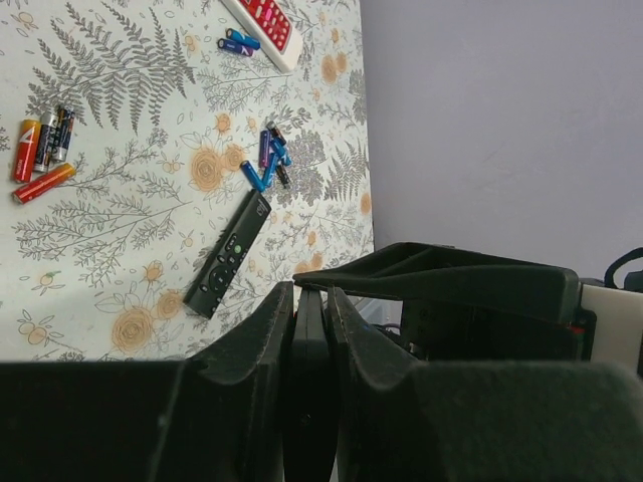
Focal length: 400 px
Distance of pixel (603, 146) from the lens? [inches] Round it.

About 22 in.

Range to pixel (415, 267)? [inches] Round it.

About 8 in.

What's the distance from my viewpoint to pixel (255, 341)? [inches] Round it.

About 3 in.

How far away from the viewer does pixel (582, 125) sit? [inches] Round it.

About 22 in.

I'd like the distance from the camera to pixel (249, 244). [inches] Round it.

About 18 in.

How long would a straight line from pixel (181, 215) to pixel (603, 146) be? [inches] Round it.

About 23 in.

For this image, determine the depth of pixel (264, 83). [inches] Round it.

About 18 in.

